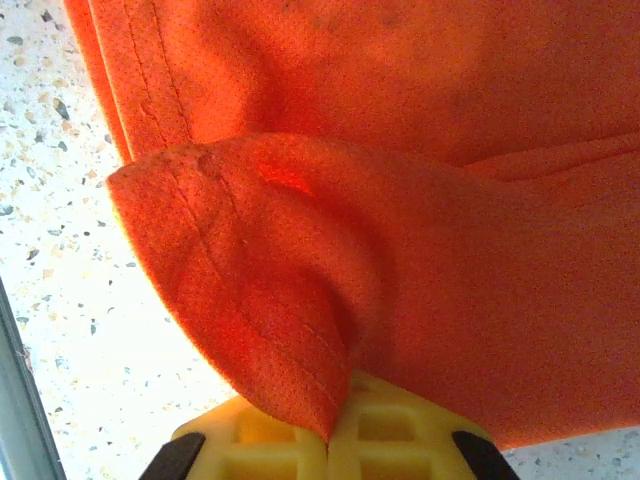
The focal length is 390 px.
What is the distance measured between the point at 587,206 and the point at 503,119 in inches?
1.33

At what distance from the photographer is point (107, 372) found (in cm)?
11.9

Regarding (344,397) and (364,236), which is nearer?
(344,397)

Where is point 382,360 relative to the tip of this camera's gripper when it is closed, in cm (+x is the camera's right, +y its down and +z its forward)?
(1.5, -0.3, 1.3)

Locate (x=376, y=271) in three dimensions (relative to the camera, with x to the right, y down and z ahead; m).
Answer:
(0.014, 0.007, 0.099)

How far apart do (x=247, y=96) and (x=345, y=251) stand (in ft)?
0.15

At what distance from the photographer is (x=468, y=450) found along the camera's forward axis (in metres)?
0.06

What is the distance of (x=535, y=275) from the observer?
10.8 centimetres

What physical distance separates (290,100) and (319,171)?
24 mm

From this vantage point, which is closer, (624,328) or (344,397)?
(344,397)

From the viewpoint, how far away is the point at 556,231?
107mm

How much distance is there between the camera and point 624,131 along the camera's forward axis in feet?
0.35

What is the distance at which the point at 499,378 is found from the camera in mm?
110

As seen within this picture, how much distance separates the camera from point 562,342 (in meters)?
0.11

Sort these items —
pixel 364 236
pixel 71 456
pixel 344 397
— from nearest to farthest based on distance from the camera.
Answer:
1. pixel 344 397
2. pixel 364 236
3. pixel 71 456

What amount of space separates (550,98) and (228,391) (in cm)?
12.5

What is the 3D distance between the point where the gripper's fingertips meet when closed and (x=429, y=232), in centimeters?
4.7

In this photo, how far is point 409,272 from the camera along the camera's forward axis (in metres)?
0.10

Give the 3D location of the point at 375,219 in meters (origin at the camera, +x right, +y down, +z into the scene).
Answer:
(0.013, -0.006, 0.097)

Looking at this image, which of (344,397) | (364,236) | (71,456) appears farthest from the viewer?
(71,456)

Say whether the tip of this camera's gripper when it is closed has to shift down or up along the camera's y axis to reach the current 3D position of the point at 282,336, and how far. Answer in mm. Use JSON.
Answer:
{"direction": "up", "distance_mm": 18}

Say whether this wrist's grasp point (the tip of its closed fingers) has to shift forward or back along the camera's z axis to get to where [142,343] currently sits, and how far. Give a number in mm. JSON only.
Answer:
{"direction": "forward", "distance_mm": 25}

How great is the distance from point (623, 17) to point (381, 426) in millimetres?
116

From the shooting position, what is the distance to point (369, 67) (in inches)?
3.91

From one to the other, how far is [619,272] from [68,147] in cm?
15.7

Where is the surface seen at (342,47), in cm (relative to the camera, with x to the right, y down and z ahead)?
(0.5, -5.0, 9.8)

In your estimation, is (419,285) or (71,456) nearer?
(419,285)
